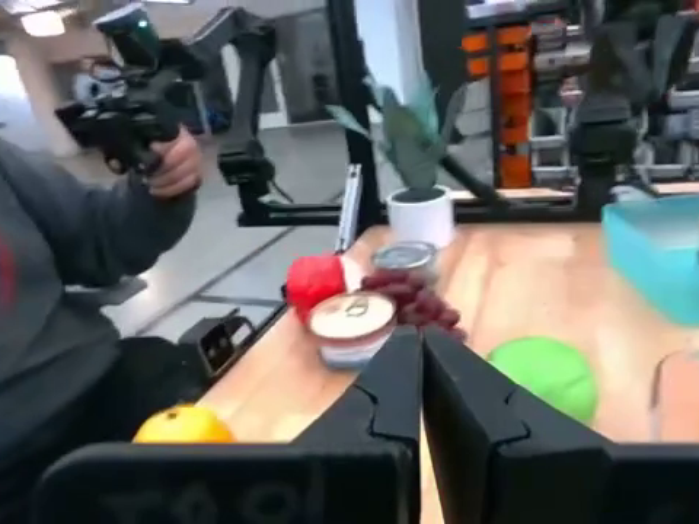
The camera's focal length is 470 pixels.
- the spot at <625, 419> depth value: 0.333m
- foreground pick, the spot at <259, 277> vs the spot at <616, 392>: the spot at <616, 392>
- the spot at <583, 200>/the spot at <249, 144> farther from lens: the spot at <249, 144>
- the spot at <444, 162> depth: 0.720m
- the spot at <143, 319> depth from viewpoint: 2.587m
